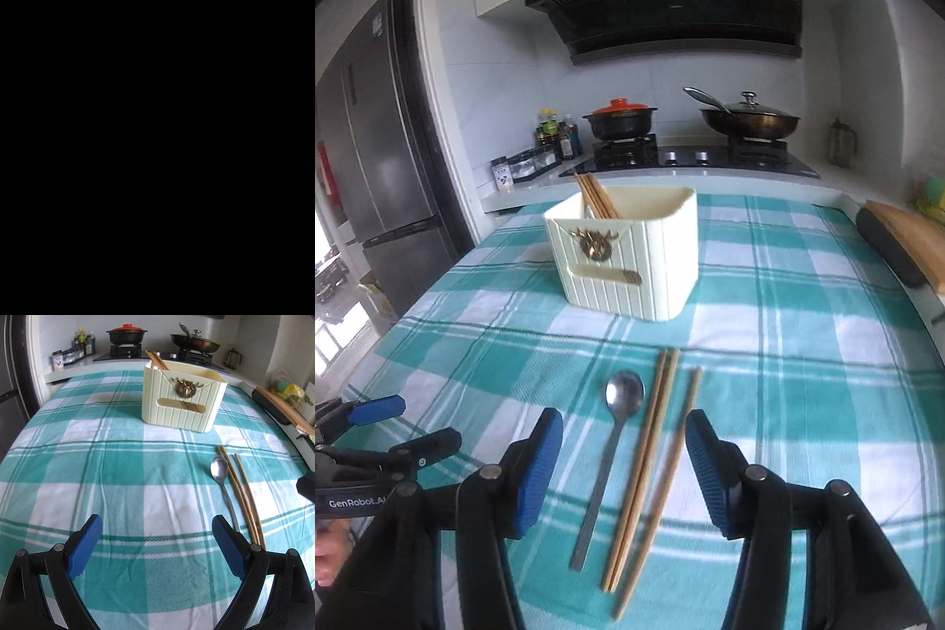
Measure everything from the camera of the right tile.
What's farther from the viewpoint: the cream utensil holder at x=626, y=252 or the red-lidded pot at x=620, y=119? I think the red-lidded pot.
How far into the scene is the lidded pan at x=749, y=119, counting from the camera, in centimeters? I'd say 64.6 centimeters.
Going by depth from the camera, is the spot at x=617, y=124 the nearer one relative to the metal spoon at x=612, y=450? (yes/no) no
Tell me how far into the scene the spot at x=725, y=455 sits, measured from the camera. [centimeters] Roughly 8.4 centimeters from the viewpoint.
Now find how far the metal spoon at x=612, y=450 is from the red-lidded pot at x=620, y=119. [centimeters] approx 92.4 centimeters
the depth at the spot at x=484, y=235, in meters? The depth is 0.865 meters.
